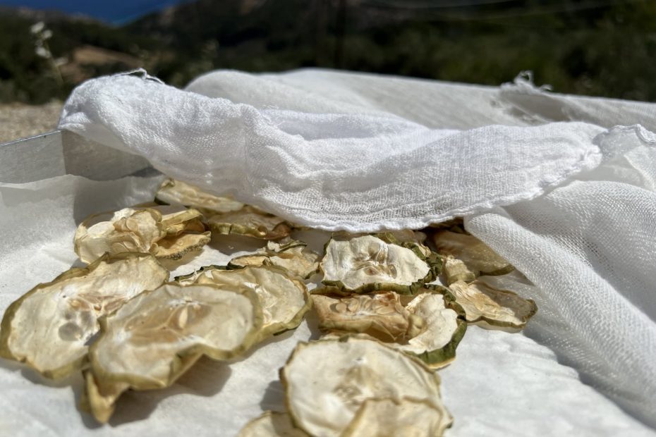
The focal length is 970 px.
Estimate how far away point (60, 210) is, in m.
0.363
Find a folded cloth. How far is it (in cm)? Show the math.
Position in the image: (432, 176)
Opposite edges: (85, 83), (652, 252)
Size in pixels = √((652 − 85)² + (252 − 83)²) = 592 px
Actual size ≈ 21.5 cm
Depth = focal length × actual size / size in pixels = 970 × 21.5 / 592 = 35.2 cm
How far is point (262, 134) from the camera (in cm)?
35.0
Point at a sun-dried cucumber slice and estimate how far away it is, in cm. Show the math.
Position in the image: (173, 332)
Opposite edges: (90, 359), (259, 306)
Size in pixels = √((259 − 90)² + (359 − 306)²) = 177 px
Actual size ≈ 5.0 cm
Depth = focal length × actual size / size in pixels = 970 × 5.0 / 177 = 27.4 cm
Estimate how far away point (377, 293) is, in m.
0.307
